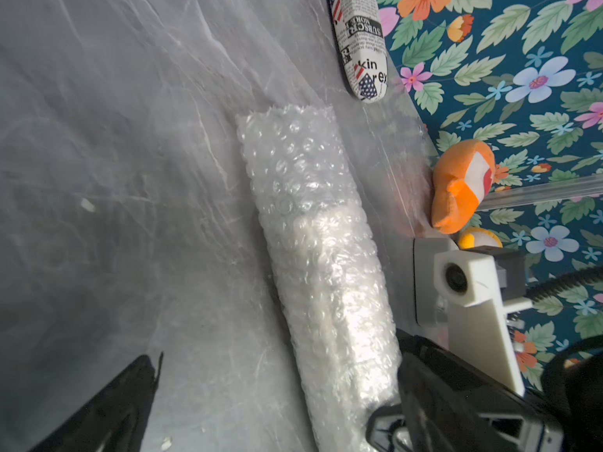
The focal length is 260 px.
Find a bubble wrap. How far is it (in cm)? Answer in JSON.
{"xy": [329, 275], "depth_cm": 13.9}
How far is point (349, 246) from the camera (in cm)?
14.6
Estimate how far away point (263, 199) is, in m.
0.151
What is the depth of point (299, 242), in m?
0.142
